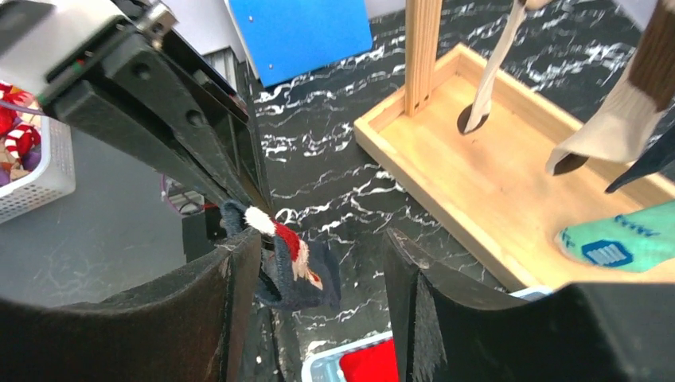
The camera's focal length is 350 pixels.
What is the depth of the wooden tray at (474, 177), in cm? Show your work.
True span: about 25.1 cm
Edges: (477, 258), (571, 116)
Span in pixels = sqrt((571 - 477)^2 + (258 - 116)^2) = 170 px
Distance from the camera = focal length * true span / span in pixels = 350 * 25.1 / 170 = 51.7 cm
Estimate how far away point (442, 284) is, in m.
0.082
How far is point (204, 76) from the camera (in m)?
0.208
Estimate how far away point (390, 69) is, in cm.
64.5
